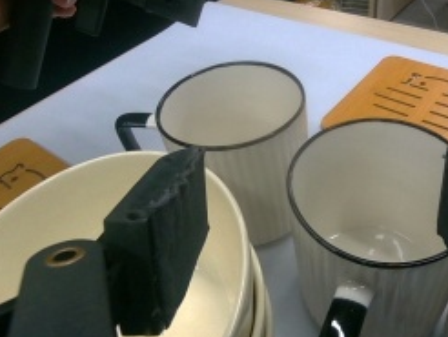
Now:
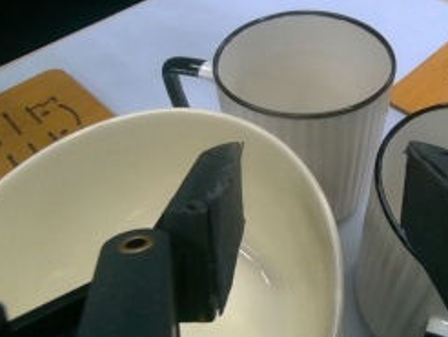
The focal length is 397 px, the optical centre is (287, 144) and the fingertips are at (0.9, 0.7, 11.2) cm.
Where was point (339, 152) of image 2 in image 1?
[266, 174]
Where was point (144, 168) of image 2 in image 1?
[101, 205]
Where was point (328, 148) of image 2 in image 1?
[256, 172]
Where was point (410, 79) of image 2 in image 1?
[340, 106]
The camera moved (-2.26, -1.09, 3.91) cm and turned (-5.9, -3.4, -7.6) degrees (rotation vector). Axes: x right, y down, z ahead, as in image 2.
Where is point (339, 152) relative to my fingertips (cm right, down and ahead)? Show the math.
Match in image 1: (266, 174)
Lens distortion: small
With the camera's turn undone = (266, 174) rotated by (5.9, 3.4, 7.6) degrees = (288, 132)
Parallax in x = 288 − 339 = -51 px
Pixels from centre = 288 − 287 = 1 px
Depth = (focal length × move right − pixels from centre × move ahead) ÷ parallax = (397 × (-2.26) − 1 × 3.91) ÷ (-51) = (-897.22 − 3.91) ÷ (-51) = -901.13 ÷ (-51) = 17.7 cm
Right of the camera = (x − centre x) × depth ÷ focal length = (339 − 287) × 17.7 ÷ 397 = 2.3 cm
Down from the camera = (y − centre y) × depth ÷ focal length = (152 − 144) × 17.7 ÷ 397 = 0.4 cm
From the fingertips = (right, down, depth) − fingertips = (2.3, 0.4, 17.7) − (0.9, 0.7, 11.2) = (1.4, -0.3, 6.5) cm
Between the fingers? no
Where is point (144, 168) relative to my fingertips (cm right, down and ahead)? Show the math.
Match in image 1: (101, 205)
Lens distortion: small
With the camera's turn undone = (101, 205) rotated by (5.9, 3.4, 7.6) degrees = (127, 140)
Parallax in y = 140 − 168 = -28 px
Pixels from centre = 140 − 144 = -4 px
Depth = (focal length × move down − pixels from centre × move ahead) ÷ parallax = (397 × (-1.09) − (-4) × 3.91) ÷ (-28) = (-432.73 − (-15.64)) ÷ (-28) = -417.09 ÷ (-28) = 14.9 cm
Right of the camera = (x − centre x) × depth ÷ focal length = (144 − 287) × 14.9 ÷ 397 = -5.4 cm
Down from the camera = (y − centre y) × depth ÷ focal length = (168 − 144) × 14.9 ÷ 397 = 0.9 cm
From the fingertips = (right, down, depth) − fingertips = (-5.4, 0.9, 14.9) − (0.9, 0.7, 11.2) = (-6.3, 0.2, 3.7) cm
Between the fingers? no
